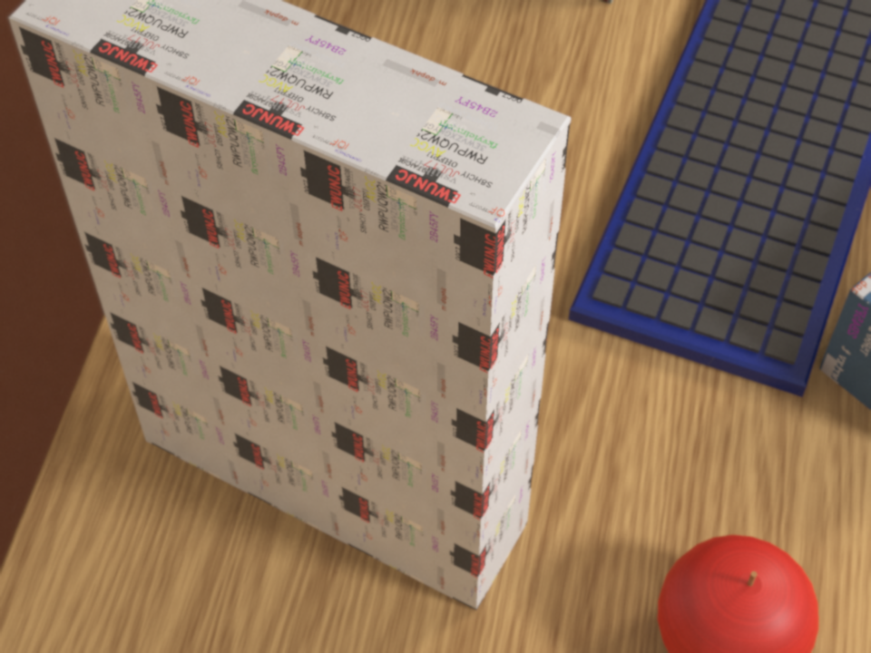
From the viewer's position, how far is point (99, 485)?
76.0 cm

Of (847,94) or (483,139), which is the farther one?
(847,94)

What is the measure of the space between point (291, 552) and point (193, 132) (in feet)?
0.923

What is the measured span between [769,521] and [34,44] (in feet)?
1.395

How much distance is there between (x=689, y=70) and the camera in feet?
2.957

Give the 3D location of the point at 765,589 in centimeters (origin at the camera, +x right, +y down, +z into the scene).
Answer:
(14.4, 11.5, 65.6)

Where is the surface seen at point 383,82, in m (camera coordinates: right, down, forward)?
(-0.018, -0.082, 0.508)

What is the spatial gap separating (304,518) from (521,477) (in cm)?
12.3

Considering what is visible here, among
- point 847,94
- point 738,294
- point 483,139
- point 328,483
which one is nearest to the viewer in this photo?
point 483,139

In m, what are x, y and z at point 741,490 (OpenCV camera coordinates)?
(0.155, 0.083, 0.758)

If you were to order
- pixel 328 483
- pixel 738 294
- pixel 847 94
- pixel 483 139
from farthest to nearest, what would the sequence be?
pixel 847 94 → pixel 738 294 → pixel 328 483 → pixel 483 139

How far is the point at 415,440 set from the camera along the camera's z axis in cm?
61.6

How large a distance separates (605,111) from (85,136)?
0.415 metres

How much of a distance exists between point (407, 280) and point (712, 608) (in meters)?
0.232

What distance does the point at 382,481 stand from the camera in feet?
2.175

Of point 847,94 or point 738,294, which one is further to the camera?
point 847,94

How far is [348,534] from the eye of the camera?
2.396ft

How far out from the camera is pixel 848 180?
0.853 meters

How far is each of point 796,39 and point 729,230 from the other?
0.155m

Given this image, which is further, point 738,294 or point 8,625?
point 738,294

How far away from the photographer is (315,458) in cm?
68.1

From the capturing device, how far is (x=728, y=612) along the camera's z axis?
653 millimetres

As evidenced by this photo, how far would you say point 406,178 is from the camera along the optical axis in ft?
1.589
